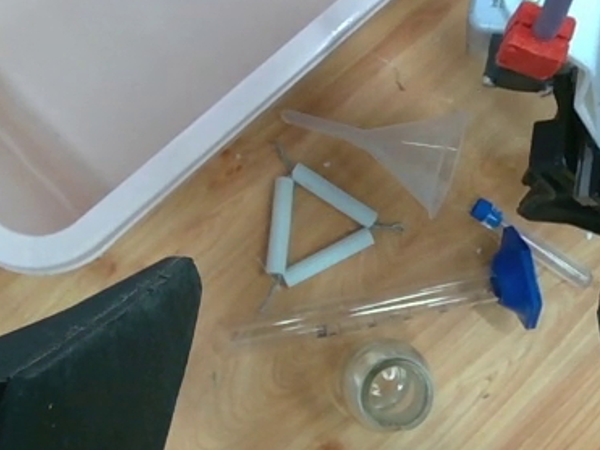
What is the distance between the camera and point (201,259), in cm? ~40 cm.
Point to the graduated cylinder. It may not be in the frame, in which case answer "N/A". (382,313)
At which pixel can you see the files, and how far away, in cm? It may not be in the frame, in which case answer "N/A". N/A
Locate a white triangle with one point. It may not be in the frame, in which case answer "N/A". (311,227)
